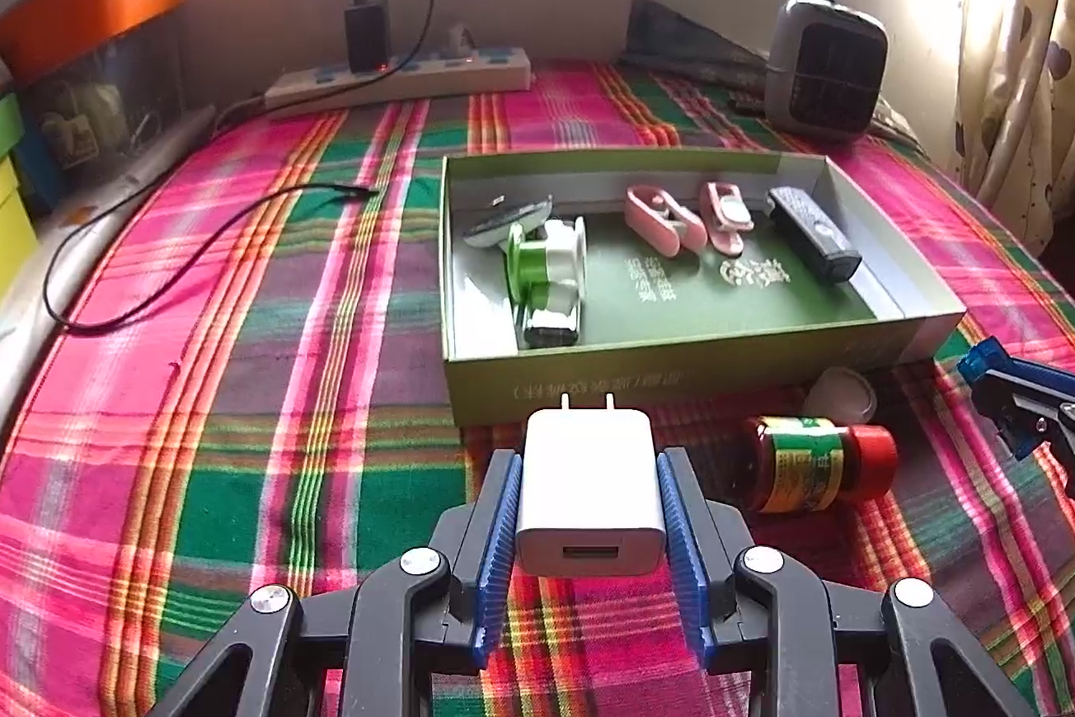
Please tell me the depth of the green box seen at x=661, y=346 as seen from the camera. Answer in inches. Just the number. 7
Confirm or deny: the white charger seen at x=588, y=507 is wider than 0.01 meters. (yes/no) yes
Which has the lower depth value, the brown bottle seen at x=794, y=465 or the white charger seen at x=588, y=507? white charger
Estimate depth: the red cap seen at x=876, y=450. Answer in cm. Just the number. 15
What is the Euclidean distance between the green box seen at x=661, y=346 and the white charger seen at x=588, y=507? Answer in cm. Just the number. 7
